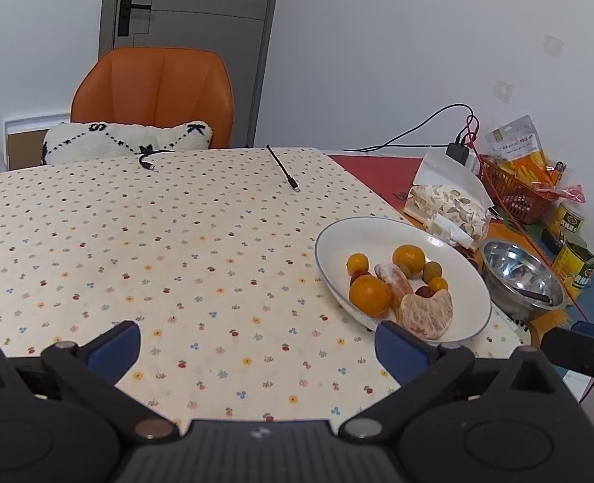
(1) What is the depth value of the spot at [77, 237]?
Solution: 355 millimeters
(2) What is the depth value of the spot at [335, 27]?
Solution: 1282 millimeters
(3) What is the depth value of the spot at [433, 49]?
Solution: 939 millimeters
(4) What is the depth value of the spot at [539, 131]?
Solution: 721 millimeters
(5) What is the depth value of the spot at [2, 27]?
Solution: 954 millimeters
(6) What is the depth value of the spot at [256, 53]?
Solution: 1733 millimeters
